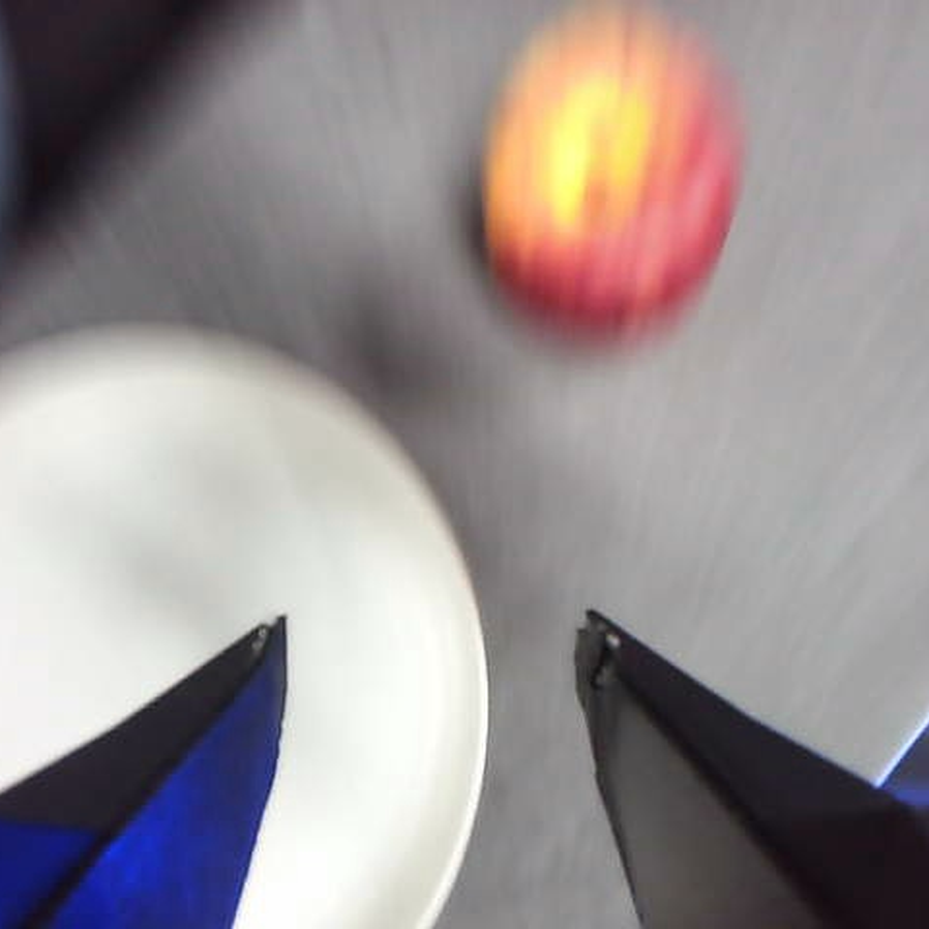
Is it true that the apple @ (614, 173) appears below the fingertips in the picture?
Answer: no
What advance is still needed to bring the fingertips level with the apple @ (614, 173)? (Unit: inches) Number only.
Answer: 6
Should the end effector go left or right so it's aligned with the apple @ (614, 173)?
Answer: right
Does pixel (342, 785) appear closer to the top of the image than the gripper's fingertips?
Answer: no
